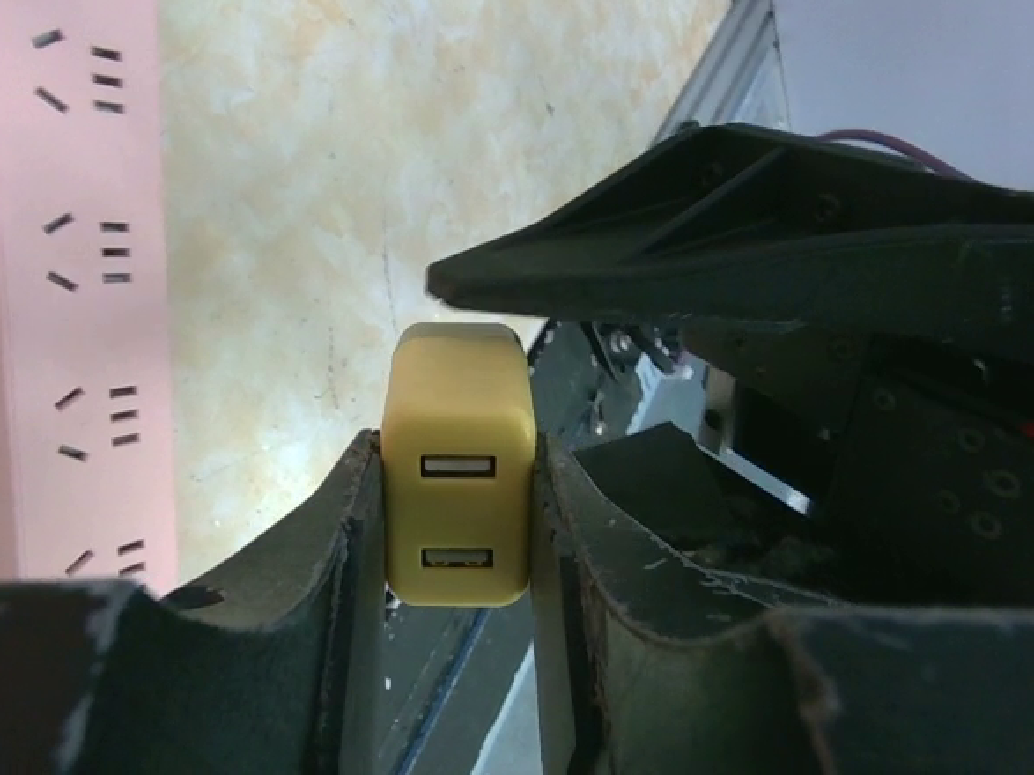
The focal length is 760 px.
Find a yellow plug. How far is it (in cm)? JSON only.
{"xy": [457, 485], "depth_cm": 12.6}
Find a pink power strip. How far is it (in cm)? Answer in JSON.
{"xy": [55, 282], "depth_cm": 18.0}
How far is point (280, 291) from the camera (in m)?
0.270
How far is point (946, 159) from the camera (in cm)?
69.4
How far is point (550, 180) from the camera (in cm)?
40.6
